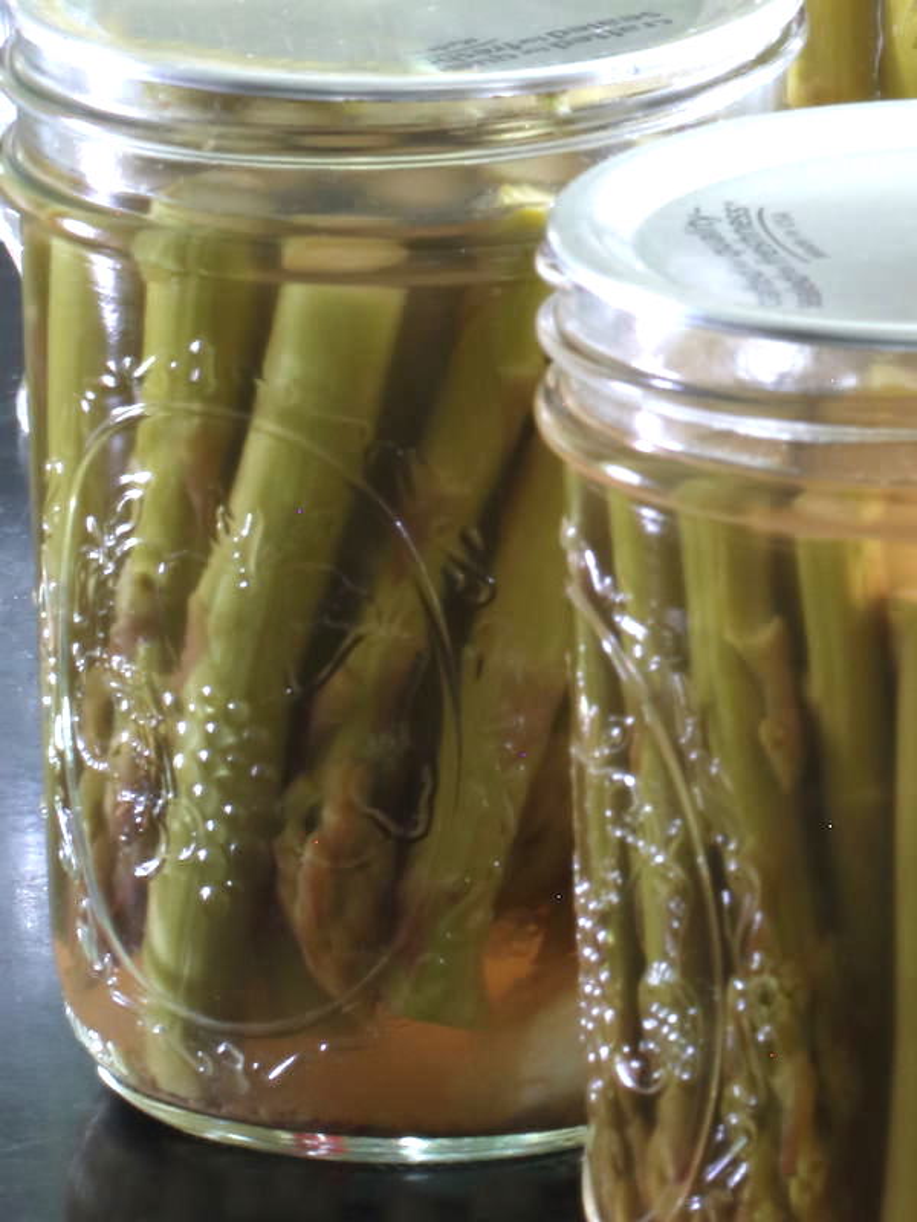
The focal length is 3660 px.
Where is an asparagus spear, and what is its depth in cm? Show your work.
Pixel: (260, 643)
Edge pixels: (162, 1083), (352, 246)
Apparent size = sqrt((352 - 162)**2 + (1083 - 246)**2) = 858 px
True size ~ 9.2 cm
Distance = focal length * true size / apparent size = 3660 * 9.2 / 858 = 39.2 cm
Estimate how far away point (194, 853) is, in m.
0.402
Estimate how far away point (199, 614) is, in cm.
39.5
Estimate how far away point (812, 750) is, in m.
0.330
